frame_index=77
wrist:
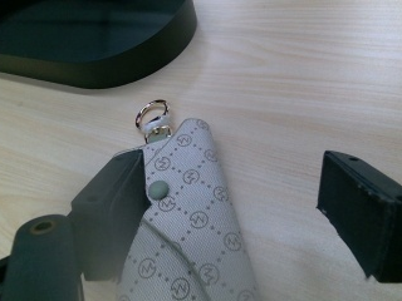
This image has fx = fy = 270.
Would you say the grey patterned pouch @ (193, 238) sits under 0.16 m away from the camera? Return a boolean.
True
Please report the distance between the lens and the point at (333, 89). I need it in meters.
0.187
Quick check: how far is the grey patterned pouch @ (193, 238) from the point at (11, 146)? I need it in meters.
0.187
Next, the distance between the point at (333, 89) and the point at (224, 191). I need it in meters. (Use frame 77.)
0.113
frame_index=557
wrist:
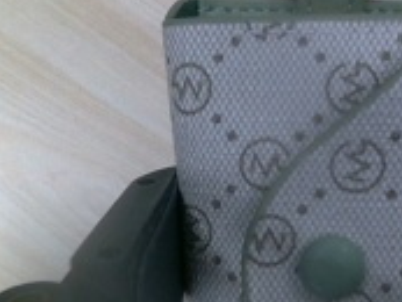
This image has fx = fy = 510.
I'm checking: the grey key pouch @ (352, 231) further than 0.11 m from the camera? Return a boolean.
False
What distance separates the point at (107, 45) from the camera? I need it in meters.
0.185
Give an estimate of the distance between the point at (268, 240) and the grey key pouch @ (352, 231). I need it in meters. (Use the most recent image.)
0.012
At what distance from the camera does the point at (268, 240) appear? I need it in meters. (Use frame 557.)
0.072
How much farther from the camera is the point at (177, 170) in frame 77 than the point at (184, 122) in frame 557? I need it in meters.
0.070
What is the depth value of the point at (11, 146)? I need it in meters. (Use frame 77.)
0.224
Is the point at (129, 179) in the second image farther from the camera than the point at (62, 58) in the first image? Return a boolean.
False
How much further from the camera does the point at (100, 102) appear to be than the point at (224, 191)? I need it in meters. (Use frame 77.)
0.091
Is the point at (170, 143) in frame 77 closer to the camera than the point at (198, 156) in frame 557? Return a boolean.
False
